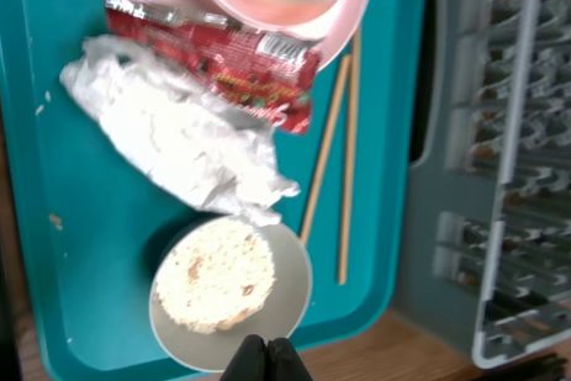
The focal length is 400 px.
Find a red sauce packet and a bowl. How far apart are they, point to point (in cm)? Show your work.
Red sauce packet: pixel (257, 67), depth ≈ 25.4 cm
Bowl: pixel (205, 352), depth ≈ 30.2 cm
Gap in the image plane ≈ 20.2 cm
Depth gap = 30.2 - 25.4 = 4.8 cm
Distance = √(gap in the image plane² + depth gap²) = √(20.2² + 4.8²) = 20.8 cm
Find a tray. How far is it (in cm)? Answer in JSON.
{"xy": [100, 218], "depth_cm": 27.7}
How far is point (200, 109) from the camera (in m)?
0.253
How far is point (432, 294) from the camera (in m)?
0.362
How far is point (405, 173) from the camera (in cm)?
36.2
